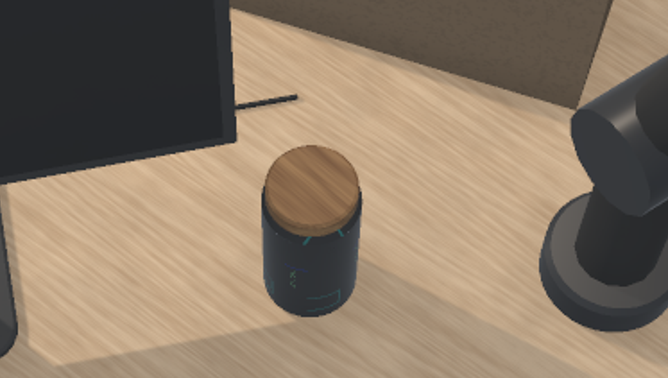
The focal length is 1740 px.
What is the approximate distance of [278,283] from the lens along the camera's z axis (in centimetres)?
115.8

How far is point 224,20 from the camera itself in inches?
39.99

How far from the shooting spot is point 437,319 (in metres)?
1.20

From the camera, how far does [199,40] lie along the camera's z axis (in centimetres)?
102.7

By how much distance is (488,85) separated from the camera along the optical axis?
1.28 m
